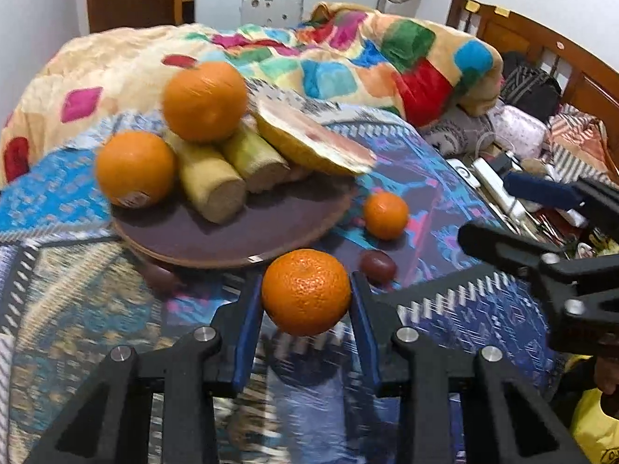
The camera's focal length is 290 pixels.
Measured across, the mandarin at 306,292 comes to 4 centimeters.
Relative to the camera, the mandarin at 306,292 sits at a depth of 10 centimeters.
